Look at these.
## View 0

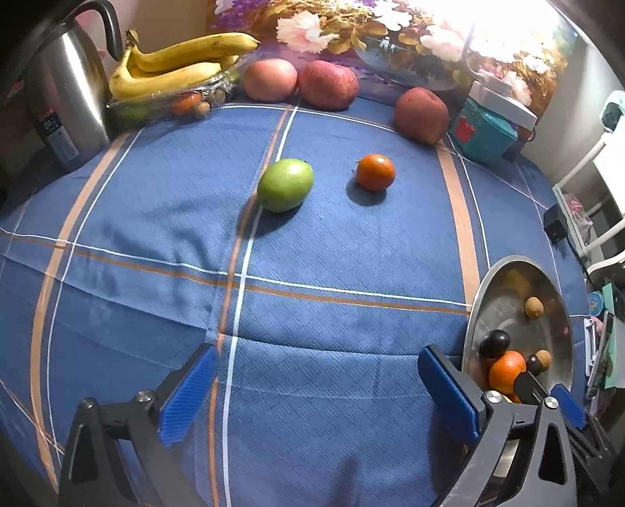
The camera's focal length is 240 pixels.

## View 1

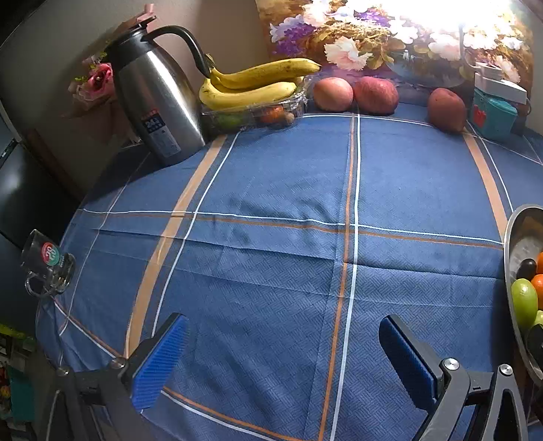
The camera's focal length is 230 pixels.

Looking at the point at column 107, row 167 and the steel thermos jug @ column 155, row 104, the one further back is the point at column 107, row 167.
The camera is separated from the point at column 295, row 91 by 329 millimetres.
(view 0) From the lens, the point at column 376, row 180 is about 195 millimetres away.
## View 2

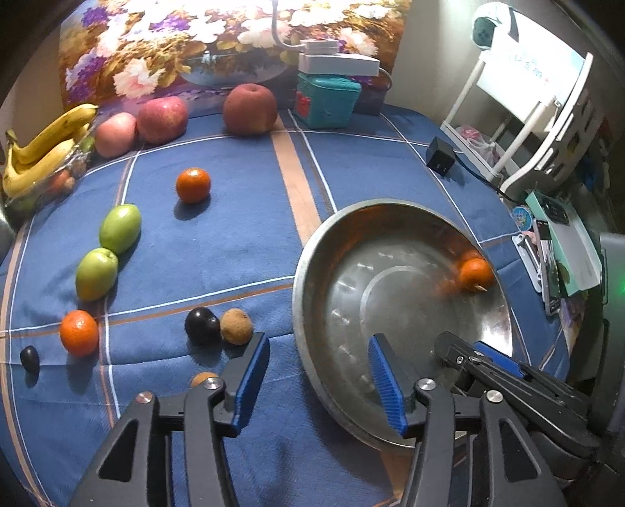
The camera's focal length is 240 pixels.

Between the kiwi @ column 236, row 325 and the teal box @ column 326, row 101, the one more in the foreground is the kiwi.
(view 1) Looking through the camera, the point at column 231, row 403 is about 147 millimetres away.
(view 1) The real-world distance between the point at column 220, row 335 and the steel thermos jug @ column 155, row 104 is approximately 341 millimetres.
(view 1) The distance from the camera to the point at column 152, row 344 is 76 millimetres.
